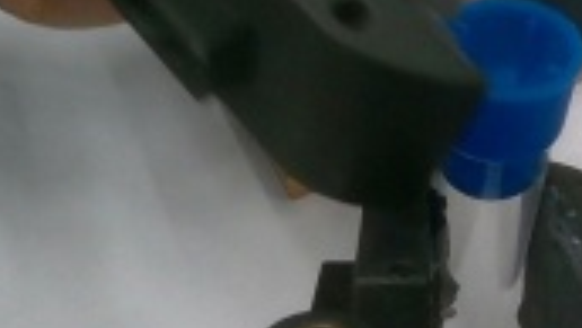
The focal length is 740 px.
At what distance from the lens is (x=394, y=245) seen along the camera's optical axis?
79mm

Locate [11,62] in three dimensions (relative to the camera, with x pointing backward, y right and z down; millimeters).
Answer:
(-338, -117, -43)

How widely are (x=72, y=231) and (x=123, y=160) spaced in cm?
3.4

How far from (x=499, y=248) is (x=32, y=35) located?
0.994 ft

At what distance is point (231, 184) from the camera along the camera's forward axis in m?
0.279

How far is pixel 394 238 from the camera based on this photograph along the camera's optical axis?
0.081 metres

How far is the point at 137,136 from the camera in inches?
11.82

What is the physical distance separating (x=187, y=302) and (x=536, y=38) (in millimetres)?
192

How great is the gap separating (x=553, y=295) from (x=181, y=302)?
0.183 metres

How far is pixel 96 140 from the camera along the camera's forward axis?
302mm

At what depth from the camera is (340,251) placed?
0.253m

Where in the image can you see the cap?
(512, 92)

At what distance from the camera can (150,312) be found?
0.248 m

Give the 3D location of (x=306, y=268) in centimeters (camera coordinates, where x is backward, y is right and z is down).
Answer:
(-25.1, 0.6, 3.6)

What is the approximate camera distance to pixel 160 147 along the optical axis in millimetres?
295
